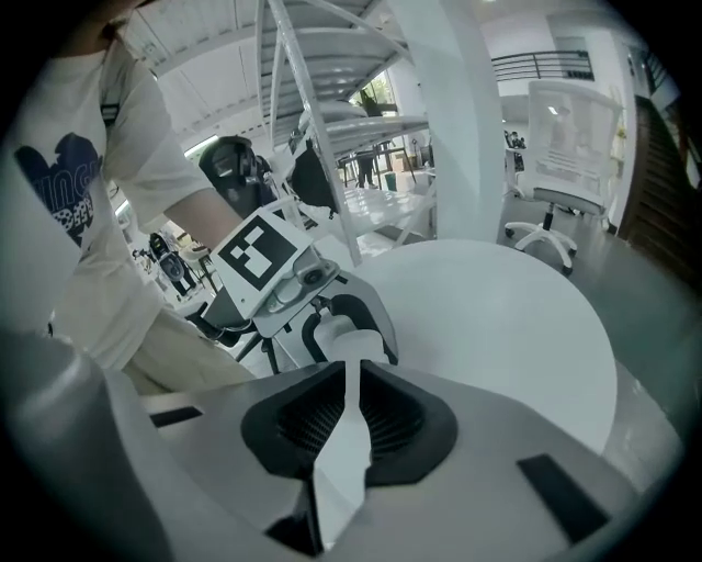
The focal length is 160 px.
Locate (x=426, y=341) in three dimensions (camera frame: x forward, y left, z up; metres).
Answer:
(0.226, -0.112, -0.092)

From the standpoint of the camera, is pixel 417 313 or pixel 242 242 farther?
pixel 417 313

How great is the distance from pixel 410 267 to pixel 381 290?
0.088m

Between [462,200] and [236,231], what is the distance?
0.754m

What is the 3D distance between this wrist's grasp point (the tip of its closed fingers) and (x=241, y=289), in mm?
102

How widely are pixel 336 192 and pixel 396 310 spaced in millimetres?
452

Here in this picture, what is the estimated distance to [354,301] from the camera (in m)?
0.180

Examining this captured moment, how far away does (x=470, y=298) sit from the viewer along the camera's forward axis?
253 millimetres

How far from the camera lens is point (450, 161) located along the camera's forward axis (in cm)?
51.1

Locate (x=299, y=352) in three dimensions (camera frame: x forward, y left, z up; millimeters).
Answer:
(154, 51, -72)

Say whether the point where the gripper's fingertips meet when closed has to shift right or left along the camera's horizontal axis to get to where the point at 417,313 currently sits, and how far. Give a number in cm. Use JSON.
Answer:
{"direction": "right", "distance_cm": 12.0}

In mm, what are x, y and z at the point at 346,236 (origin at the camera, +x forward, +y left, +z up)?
(655, 19, 176)

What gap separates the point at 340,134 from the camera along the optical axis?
0.519m

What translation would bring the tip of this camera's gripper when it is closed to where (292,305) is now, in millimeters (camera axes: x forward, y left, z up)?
(53, 51, 28)

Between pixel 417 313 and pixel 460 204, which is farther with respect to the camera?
pixel 460 204

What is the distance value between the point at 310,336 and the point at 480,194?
0.722 m

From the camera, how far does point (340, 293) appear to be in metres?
0.174

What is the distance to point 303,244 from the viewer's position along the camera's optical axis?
0.500 feet

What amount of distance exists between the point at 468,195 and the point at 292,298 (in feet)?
2.364

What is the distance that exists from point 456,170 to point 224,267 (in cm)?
76.7

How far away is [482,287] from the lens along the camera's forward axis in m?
0.258

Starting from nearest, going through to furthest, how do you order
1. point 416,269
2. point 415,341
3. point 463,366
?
point 463,366 < point 415,341 < point 416,269

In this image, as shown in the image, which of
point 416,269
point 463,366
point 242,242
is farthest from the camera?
point 416,269

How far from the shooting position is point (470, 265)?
300mm

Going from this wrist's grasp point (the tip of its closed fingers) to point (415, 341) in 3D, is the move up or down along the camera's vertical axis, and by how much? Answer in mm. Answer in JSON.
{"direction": "down", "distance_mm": 40}

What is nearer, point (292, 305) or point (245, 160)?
point (292, 305)

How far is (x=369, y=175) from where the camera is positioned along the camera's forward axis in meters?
3.148
